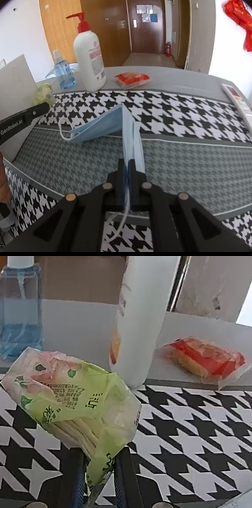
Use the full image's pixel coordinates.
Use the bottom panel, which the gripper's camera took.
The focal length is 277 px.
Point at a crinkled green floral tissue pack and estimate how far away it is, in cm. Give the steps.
Pixel: (71, 396)
Edges: (49, 433), (124, 381)
Size in pixels = √((124 - 49)² + (433 - 381)²) = 91 px
Physical size ≈ 3.7 cm
Depth = focal length · physical size / size in pixels = 277 · 3.7 / 91 = 11.3 cm
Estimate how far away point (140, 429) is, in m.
0.207
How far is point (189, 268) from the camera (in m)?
1.767
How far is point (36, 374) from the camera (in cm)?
11.9
